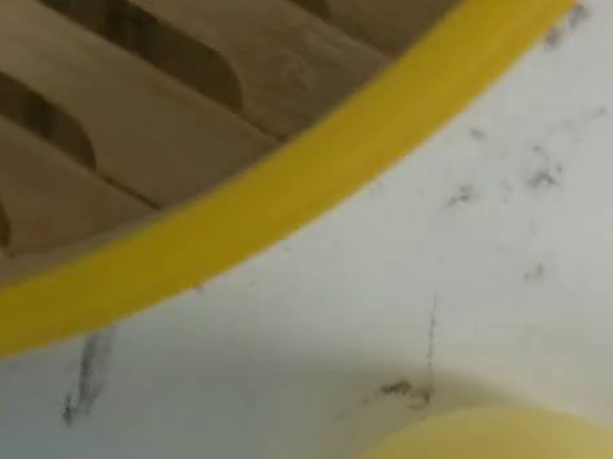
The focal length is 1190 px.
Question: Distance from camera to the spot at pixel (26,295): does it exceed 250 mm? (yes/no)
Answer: no

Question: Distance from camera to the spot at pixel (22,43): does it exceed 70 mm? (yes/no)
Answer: yes

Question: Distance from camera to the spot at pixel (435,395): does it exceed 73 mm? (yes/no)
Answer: yes

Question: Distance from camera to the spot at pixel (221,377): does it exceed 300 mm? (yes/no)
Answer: no

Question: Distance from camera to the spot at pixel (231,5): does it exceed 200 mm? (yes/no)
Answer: no

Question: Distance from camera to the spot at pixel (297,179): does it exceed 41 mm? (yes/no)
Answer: yes

